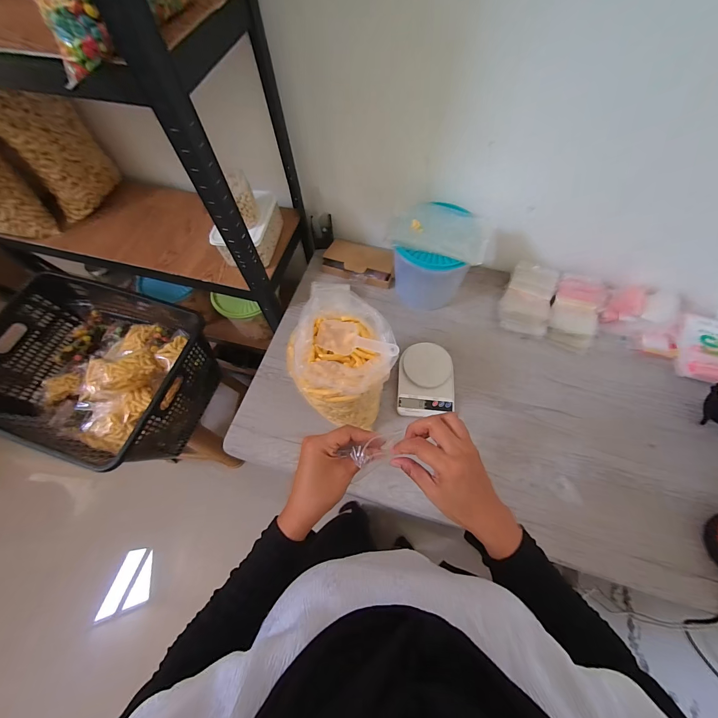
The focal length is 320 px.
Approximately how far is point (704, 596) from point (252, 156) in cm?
128.6

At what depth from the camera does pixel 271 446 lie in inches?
31.19

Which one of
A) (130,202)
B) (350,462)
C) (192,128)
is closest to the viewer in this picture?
(350,462)

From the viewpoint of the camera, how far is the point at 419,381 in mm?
767

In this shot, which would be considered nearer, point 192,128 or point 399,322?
point 192,128

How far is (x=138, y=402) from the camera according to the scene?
0.838m

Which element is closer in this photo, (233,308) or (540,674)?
(540,674)

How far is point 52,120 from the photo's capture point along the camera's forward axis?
2.541 feet

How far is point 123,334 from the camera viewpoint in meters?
0.997

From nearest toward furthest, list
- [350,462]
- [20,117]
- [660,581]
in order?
[350,462] < [660,581] < [20,117]

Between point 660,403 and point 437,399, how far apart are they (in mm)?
519

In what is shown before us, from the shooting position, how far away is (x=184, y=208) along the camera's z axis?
0.917 m

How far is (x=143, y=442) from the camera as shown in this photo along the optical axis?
30.58 inches

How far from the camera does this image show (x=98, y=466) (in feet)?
2.320

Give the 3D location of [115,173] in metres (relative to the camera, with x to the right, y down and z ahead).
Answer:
(-0.742, -0.567, 0.978)

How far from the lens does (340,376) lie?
0.533 metres

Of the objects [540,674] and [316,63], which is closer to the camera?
[540,674]

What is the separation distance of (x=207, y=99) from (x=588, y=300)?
96.7cm

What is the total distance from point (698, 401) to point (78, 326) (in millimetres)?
1729

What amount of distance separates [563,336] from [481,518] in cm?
63.9

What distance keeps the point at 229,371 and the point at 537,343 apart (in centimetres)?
127.2

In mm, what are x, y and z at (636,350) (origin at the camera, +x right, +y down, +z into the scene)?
(688, -22, 796)

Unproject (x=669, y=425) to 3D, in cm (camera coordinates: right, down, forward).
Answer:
(71.1, 15.2, 73.4)
